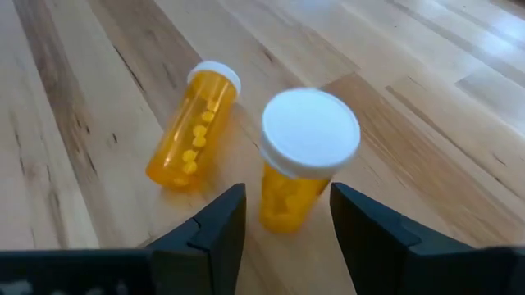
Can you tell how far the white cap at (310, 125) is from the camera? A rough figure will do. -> ~7 cm
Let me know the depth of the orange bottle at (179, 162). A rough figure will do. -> ~12 cm
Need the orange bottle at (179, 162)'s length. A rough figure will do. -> ~7 cm
